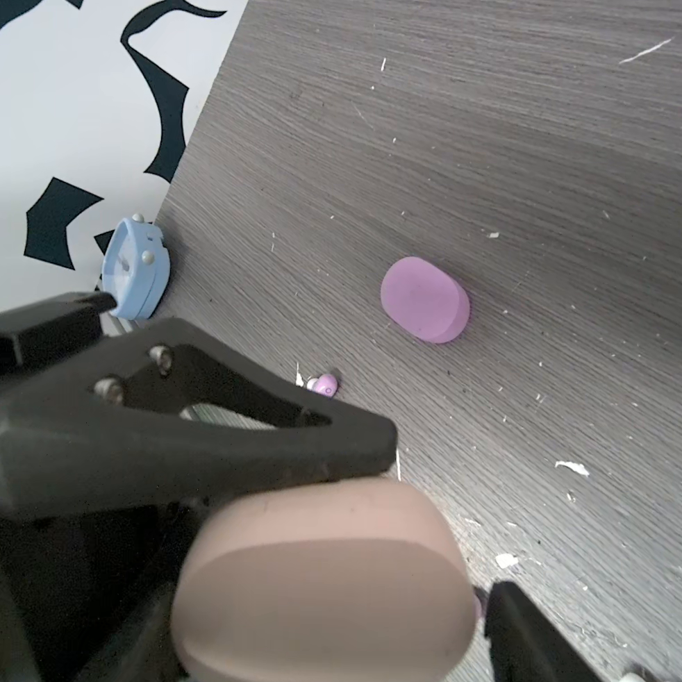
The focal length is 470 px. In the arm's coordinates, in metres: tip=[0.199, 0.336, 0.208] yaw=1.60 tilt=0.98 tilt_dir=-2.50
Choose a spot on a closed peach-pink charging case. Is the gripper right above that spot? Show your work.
Closed peach-pink charging case: at (319, 589)
Spot straight below the gripper: (335, 605)
Offset right in the image ≈ 0.003 m
Offset up in the image ≈ 0.005 m
Image right, in the arm's axes = (cos(yaw), sin(yaw)) = (cos(1.60), sin(1.60)) = (-0.029, 1.000)
Image up, in the arm's axes = (-sin(yaw), cos(yaw)) = (-1.000, -0.029)
Move = offset right · image right + offset up · image up = 0.003 · (-0.029, 1.000) + 0.005 · (-1.000, -0.029) = (-0.005, 0.003) m
New position = tip + move = (0.199, 0.336) + (-0.005, 0.003) = (0.194, 0.339) m
Distance to move = √((-0.005)² + 0.003²) = 0.006 m
Lined up (within 0.02 m)? 0.006 < 0.02, so yes
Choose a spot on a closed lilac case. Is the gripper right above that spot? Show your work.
Closed lilac case: at (423, 301)
Spot straight below the gripper: (335, 605)
Offset right in the image ≈ -0.067 m (as if seen from straight overhead; perspective puts the point's pixel right of the landing spot)
Offset up in the image ≈ 0.121 m
Image right, in the arm's axes = (cos(yaw), sin(yaw)) = (cos(1.60), sin(1.60)) = (-0.029, 1.000)
Image up, in the arm's axes = (-sin(yaw), cos(yaw)) = (-1.000, -0.029)
Move = offset right · image right + offset up · image up = -0.067 · (-0.029, 1.000) + 0.121 · (-1.000, -0.029) = (-0.119, -0.071) m
New position = tip + move = (0.199, 0.336) + (-0.119, -0.071) = (0.080, 0.265) m
Distance to move = √((-0.119)² + (-0.071)²) = 0.139 m
Lined up (within 0.02 m)? 0.139 ≥ 0.02, so no
